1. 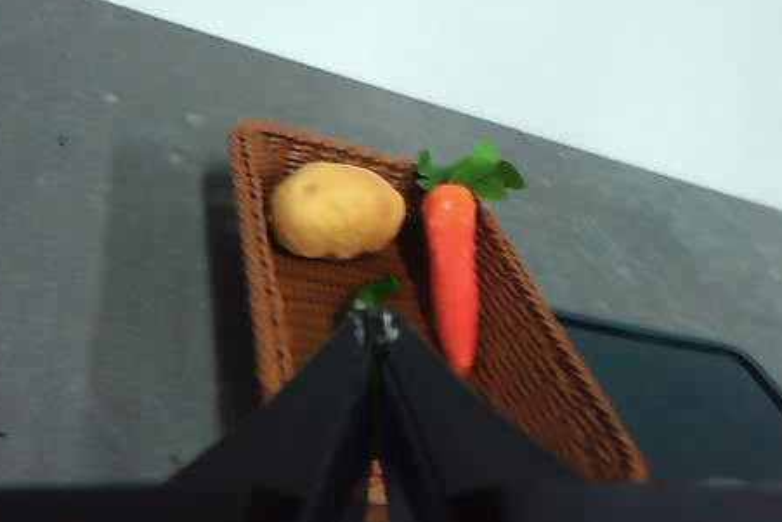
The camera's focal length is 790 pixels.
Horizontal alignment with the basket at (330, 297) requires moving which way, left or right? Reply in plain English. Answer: To line up with the basket at (330, 297), the gripper must shift left.
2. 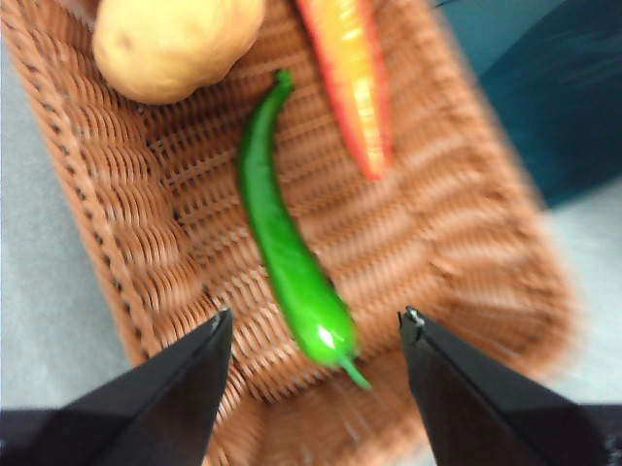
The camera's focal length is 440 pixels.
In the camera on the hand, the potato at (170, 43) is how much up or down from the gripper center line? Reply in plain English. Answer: Seen from the wrist camera, the potato at (170, 43) sits off the gripper axis vertically, at 3.2 in up.
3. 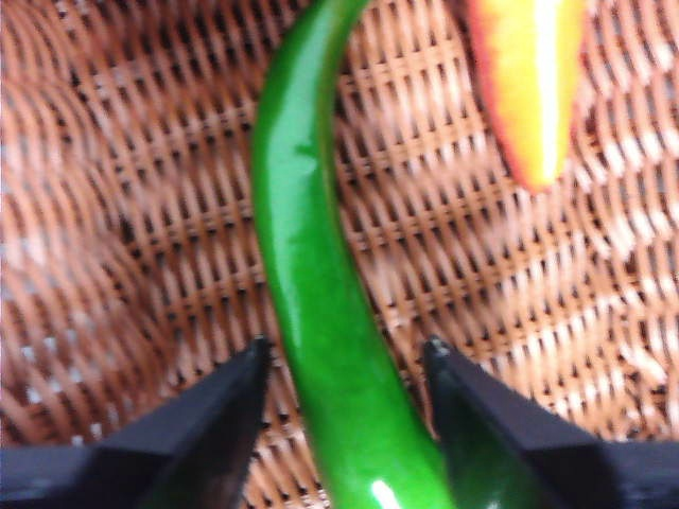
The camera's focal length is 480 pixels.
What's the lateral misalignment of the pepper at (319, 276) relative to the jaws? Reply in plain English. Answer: The lateral move that lines the hand up with the pepper at (319, 276) is 0.3 in to the left.
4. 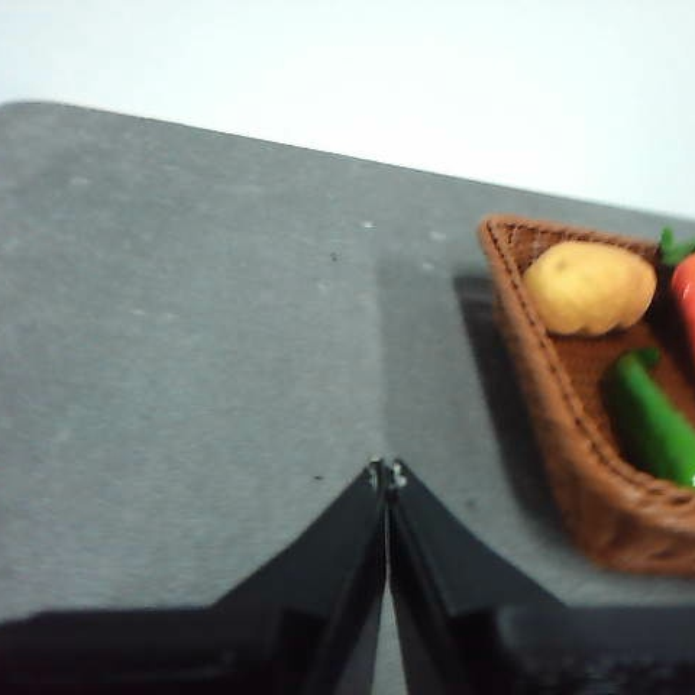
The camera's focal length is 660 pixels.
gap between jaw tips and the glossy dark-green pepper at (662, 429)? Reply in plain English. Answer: Distance from the claw tips to the glossy dark-green pepper at (662, 429) is estimated at 9.4 in.
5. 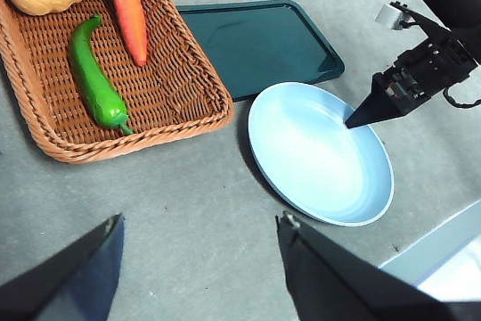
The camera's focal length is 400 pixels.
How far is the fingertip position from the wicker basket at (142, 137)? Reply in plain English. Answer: The gap between the jaw tips and the wicker basket at (142, 137) is about 9.2 in.
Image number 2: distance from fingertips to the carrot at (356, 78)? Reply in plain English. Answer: The straight-line distance between the gripper tips and the carrot at (356, 78) is 6.2 in.
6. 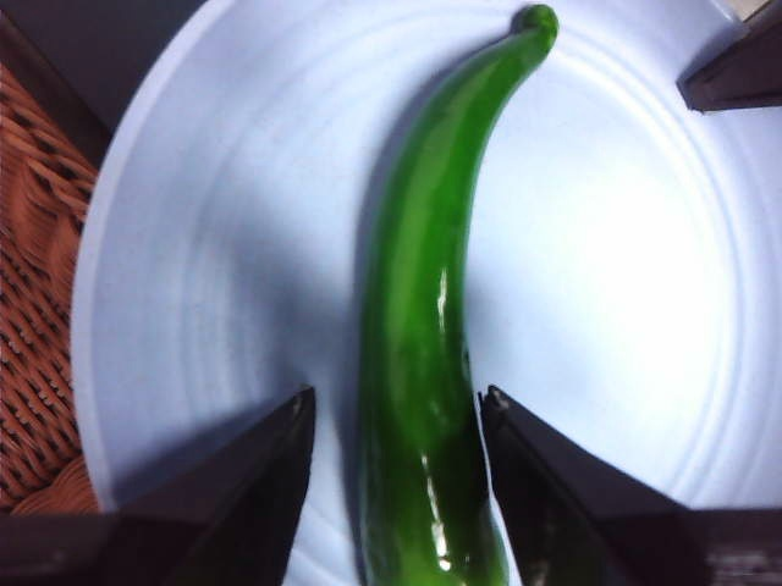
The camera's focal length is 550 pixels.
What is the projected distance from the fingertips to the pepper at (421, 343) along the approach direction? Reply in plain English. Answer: The forward distance from the fingertips along the gripper's pointing direction to the pepper at (421, 343) is 0.4 in.
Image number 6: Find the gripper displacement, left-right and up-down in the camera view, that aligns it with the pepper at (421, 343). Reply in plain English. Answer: In the wrist camera view, aligning the jaws with the pepper at (421, 343) takes a move of 0.2 in to the right and 0.6 in up.
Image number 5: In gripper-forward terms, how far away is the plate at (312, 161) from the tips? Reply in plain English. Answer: Ignoring sideways offset, the plate at (312, 161) is ahead of the fingertips along the approach axis by 13.9 in.
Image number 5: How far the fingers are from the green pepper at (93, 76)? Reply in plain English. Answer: Distance from the claw tips to the green pepper at (93, 76) is estimated at 11.9 in.
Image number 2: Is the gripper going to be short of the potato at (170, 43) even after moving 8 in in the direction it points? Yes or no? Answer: No.
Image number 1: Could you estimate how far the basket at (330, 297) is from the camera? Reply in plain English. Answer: Along the camera's viewing axis, the basket at (330, 297) is 18.8 in out.
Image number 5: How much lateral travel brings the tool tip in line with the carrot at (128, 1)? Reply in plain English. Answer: Measured left/right from the fingertips, the carrot at (128, 1) sits 3.3 in to the left.
